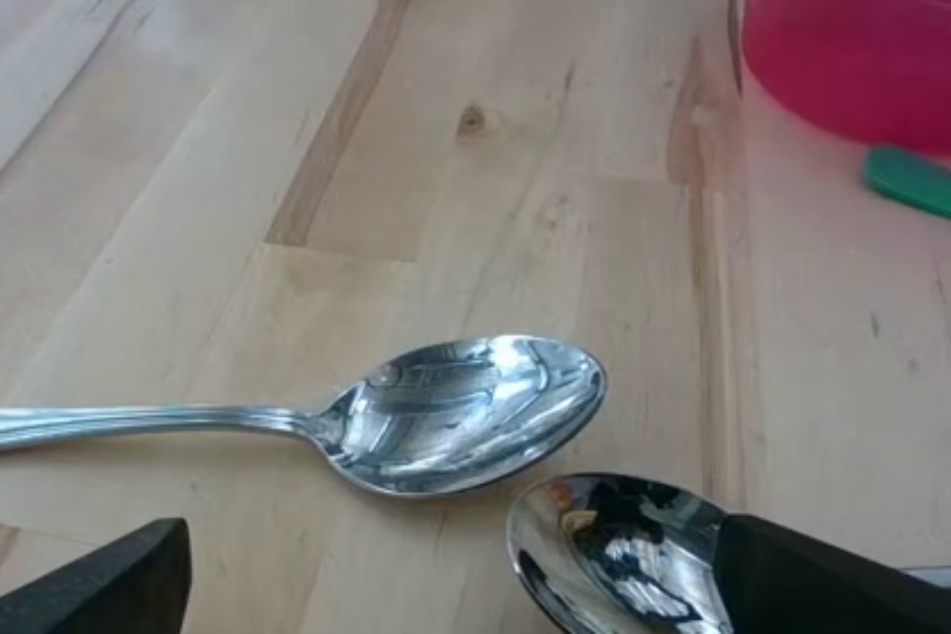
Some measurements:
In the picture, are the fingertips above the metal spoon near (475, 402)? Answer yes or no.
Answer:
No
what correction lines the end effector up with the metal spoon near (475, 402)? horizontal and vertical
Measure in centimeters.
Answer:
0.8 cm right, then 0.7 cm up
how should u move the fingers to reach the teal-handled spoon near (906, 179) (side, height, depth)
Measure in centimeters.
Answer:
13.6 cm right, then 4.8 cm up, then 12.1 cm forward
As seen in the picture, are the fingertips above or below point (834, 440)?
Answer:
Below
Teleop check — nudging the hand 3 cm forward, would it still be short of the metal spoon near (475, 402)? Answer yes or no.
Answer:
Yes
